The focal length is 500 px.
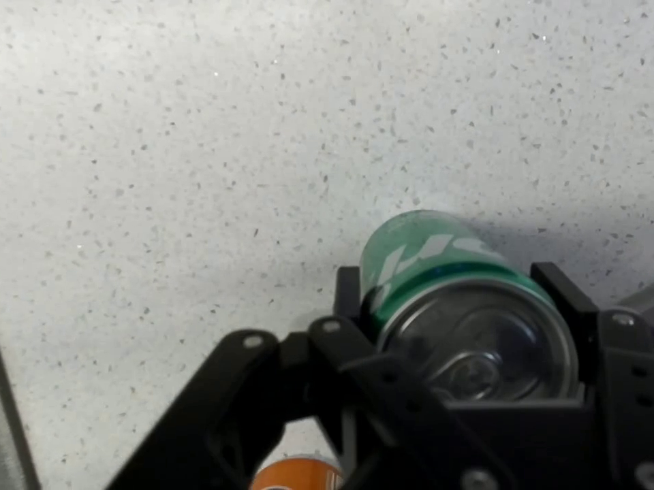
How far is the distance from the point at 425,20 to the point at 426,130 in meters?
0.04

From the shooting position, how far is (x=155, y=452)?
0.09 m

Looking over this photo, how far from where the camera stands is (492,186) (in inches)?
8.71

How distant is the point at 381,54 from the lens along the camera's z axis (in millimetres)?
212

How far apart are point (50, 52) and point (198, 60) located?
0.206 ft

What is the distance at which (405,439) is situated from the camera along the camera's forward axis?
0.08m

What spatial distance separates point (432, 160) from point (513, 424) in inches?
5.83

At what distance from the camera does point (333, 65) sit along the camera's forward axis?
214 mm

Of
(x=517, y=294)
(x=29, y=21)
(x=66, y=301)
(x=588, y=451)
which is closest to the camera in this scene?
(x=588, y=451)

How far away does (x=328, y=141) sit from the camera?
221 mm

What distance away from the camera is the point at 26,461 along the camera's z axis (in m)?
0.26

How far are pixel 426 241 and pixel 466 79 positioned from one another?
0.287ft

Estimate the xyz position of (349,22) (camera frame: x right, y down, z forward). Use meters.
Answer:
(0.009, -0.094, 0.210)

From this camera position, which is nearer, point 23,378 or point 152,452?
point 152,452

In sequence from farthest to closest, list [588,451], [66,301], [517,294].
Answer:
[66,301] > [517,294] > [588,451]

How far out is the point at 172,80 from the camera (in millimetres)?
219

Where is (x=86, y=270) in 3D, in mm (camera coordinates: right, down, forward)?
(-112, 12, 240)

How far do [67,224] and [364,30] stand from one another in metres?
0.16

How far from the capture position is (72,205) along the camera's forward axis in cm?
23.4

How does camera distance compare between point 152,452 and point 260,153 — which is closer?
point 152,452

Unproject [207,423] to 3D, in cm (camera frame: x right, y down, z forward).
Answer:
(-2.2, 3.3, 9.2)

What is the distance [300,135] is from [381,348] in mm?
119

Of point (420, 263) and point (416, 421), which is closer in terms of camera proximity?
point (416, 421)
